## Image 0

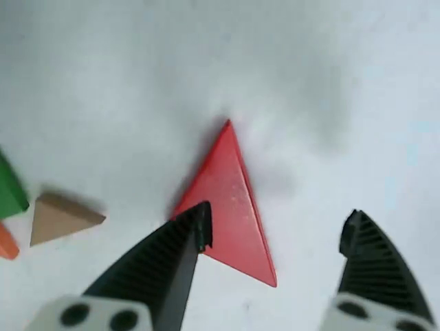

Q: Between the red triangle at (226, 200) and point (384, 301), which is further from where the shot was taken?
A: the red triangle at (226, 200)
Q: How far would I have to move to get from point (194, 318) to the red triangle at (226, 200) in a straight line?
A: 10.0 centimeters
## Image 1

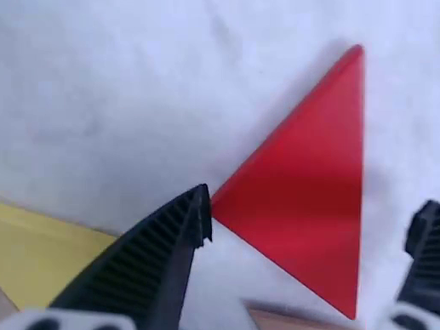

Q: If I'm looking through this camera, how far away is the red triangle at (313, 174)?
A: 11.3 centimeters
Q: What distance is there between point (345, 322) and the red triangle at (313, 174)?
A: 6.8 centimeters
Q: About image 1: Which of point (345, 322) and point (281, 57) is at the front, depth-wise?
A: point (281, 57)
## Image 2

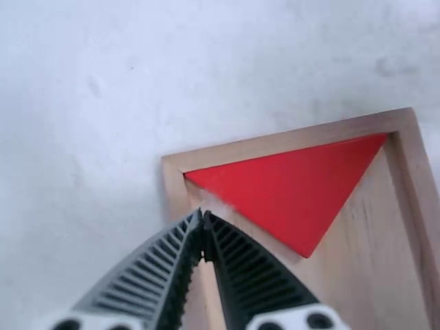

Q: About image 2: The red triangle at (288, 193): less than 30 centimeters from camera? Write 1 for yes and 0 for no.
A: 1
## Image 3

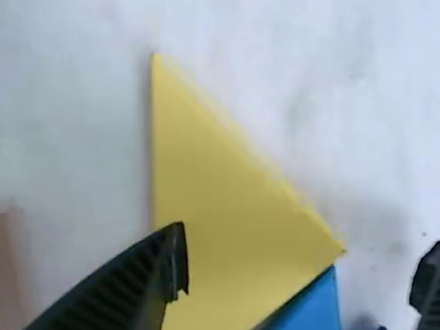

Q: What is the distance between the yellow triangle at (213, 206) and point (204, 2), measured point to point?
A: 5.0 centimeters
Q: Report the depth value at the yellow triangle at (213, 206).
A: 12.4 centimeters
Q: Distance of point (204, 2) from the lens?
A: 11.7 centimeters
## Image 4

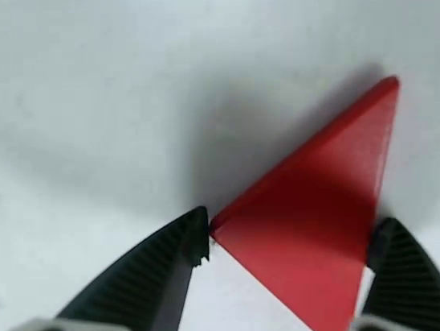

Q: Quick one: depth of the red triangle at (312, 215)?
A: 12.5 centimeters
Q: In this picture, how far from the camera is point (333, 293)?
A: 13.9 centimeters
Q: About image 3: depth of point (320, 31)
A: 11.5 centimeters
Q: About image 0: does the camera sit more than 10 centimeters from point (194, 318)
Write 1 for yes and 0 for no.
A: 1
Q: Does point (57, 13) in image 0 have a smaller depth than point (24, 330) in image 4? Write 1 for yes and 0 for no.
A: 0
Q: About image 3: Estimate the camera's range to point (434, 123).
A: 11.6 centimeters
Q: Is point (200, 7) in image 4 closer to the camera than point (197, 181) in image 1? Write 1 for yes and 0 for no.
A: 1
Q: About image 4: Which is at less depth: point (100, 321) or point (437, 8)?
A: point (100, 321)
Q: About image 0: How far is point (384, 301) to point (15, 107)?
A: 17.2 centimeters
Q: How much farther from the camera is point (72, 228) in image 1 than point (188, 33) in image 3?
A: 2.3 centimeters
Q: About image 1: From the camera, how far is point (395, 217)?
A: 12.7 centimeters
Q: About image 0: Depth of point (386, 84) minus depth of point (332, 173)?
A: -2.3 centimeters
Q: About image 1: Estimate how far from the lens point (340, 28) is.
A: 10.8 centimeters
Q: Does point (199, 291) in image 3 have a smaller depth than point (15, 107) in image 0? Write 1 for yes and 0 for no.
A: 1
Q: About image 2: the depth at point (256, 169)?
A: 14.8 centimeters
